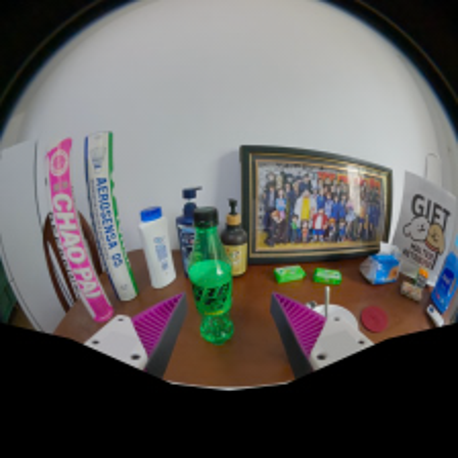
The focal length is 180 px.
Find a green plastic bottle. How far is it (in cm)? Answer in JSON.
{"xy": [211, 283], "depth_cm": 22.2}
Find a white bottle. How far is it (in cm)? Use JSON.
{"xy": [158, 246], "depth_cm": 40.4}
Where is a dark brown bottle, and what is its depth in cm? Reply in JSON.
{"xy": [234, 242], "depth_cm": 44.4}
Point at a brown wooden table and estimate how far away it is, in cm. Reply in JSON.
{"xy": [246, 352], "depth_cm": 26.3}
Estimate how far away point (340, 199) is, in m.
0.500
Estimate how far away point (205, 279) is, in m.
0.222
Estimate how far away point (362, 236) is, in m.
0.521
